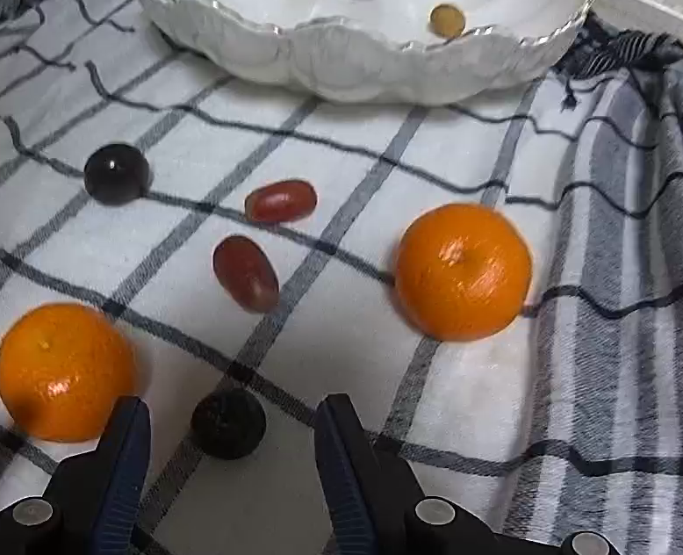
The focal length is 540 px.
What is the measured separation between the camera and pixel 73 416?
0.14m

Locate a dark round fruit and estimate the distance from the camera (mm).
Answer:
[117,174], 208 mm

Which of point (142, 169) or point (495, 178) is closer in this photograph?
point (142, 169)

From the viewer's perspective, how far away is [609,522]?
0.461 feet

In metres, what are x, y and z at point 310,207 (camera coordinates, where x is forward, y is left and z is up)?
(0.217, 0.012, 0.028)

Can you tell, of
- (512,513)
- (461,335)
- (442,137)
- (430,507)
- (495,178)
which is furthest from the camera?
(442,137)

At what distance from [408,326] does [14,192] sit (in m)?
0.19

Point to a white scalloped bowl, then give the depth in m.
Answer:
[365,73], 0.221 m

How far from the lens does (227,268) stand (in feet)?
0.63

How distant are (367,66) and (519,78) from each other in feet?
0.29

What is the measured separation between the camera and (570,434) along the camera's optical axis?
15.2 cm

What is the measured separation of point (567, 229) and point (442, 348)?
3.07 inches

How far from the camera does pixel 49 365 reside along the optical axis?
13.4 cm

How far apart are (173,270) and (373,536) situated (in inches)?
5.85

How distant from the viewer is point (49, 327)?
0.14 m

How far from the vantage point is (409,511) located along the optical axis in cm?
8.2

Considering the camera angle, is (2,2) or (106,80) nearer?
(106,80)

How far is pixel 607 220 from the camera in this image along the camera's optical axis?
21.9 cm

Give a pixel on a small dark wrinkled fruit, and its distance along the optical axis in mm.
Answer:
(229, 424), 152 mm

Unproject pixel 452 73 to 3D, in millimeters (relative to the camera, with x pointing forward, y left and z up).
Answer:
(222, -51, 87)
